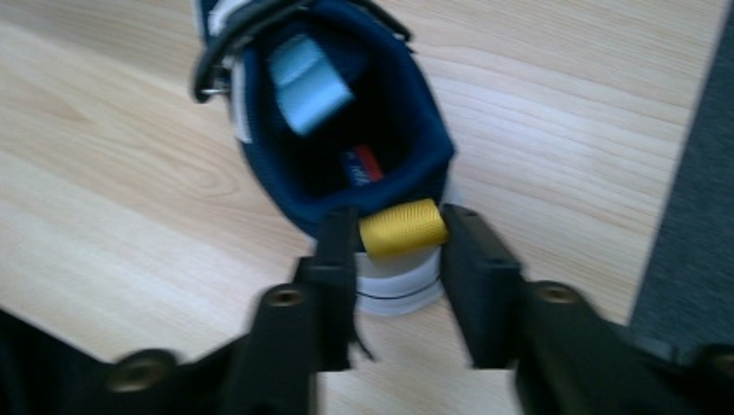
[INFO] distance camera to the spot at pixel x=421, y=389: 191 mm
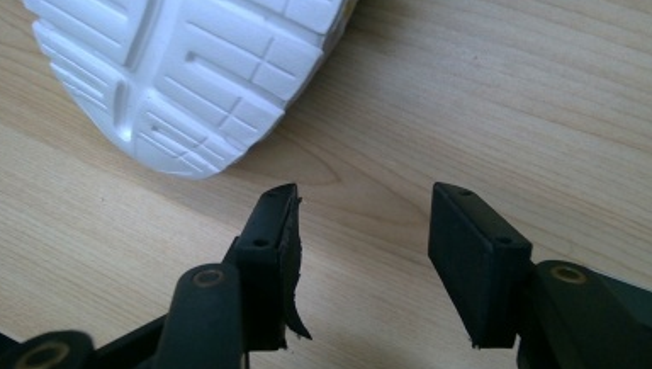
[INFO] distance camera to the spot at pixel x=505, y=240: 72 mm
